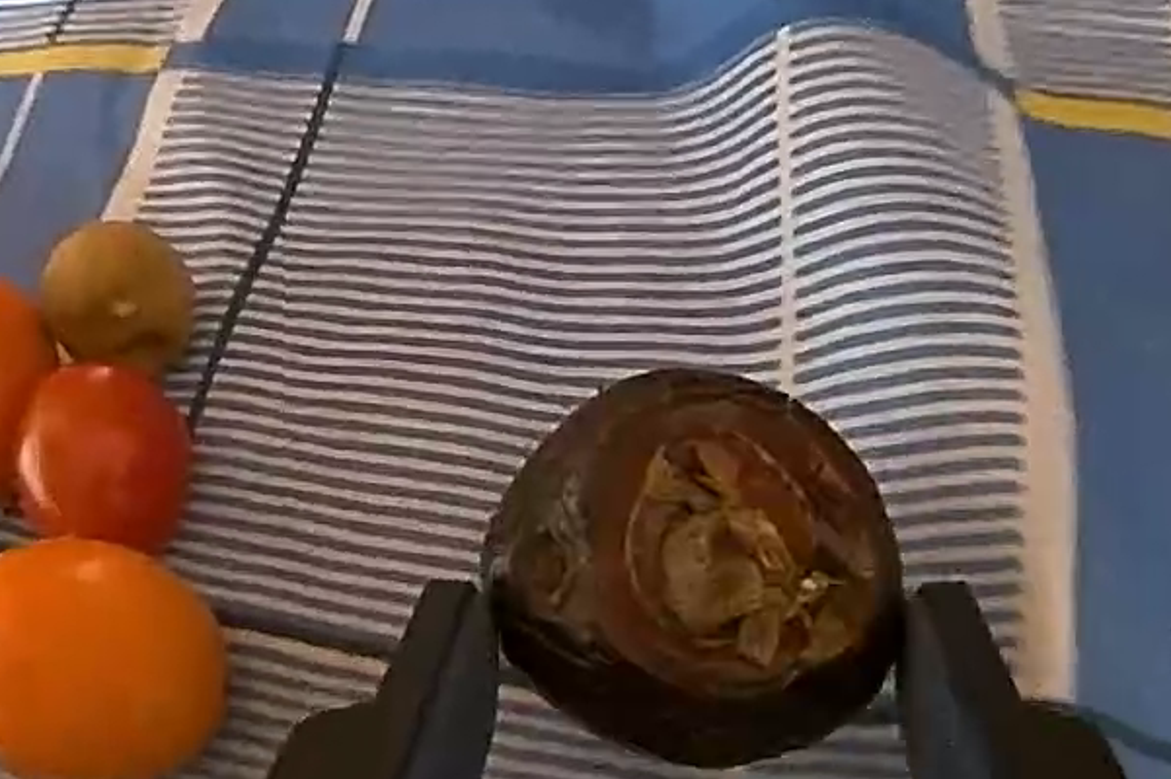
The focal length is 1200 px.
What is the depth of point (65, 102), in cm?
22.8
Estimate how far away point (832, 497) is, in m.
0.119
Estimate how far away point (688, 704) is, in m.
0.111
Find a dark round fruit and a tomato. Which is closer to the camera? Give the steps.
Dark round fruit: at (692, 571), depth ≈ 11.3 cm
Tomato: at (108, 441), depth ≈ 15.6 cm
Compare the depths: 11.3 < 15.6
Closer to the camera: dark round fruit
